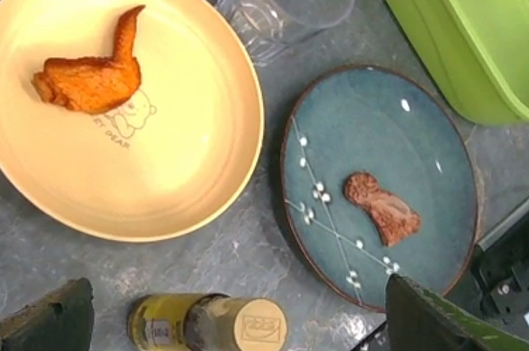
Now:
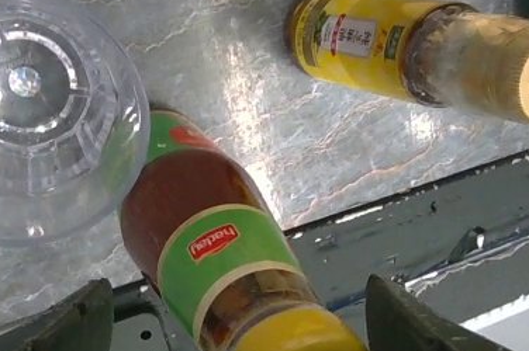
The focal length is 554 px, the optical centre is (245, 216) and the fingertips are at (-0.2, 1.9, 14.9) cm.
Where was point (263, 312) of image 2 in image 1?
out of view
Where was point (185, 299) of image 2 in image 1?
out of view
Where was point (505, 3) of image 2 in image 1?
[286, 253]
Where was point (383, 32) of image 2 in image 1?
[173, 327]
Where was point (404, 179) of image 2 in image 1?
out of view
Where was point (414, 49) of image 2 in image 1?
[190, 333]
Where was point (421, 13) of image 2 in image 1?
[187, 309]
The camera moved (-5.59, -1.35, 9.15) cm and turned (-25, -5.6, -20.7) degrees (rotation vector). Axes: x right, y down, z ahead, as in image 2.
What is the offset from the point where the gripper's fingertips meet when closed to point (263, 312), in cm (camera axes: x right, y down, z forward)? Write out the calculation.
In image 1: out of view, so can't triangulate
Depth by eye ≈ 12.3 cm
Right of the camera = (x − centre x) × depth / focal length = (263 − 245) × 12.3 / 554 = 0.4 cm
Down from the camera = (y − centre y) × depth / focal length = (312 − 216) × 12.3 / 554 = 2.1 cm
From the fingertips = (right, down, depth) − fingertips = (0.4, 2.1, 12.3) − (-0.2, 1.9, 14.9) = (0.6, 0.2, -2.6) cm
Between the fingers? no
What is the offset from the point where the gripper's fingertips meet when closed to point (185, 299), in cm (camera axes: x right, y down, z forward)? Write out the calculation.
In image 1: out of view, so can't triangulate
Depth by eye ≈ 14.6 cm
Right of the camera = (x − centre x) × depth / focal length = (185 − 245) × 14.6 / 554 = -1.6 cm
Down from the camera = (y − centre y) × depth / focal length = (299 − 216) × 14.6 / 554 = 2.2 cm
From the fingertips = (right, down, depth) − fingertips = (-1.6, 2.2, 14.6) − (-0.2, 1.9, 14.9) = (-1.4, 0.3, -0.3) cm
Between the fingers? yes
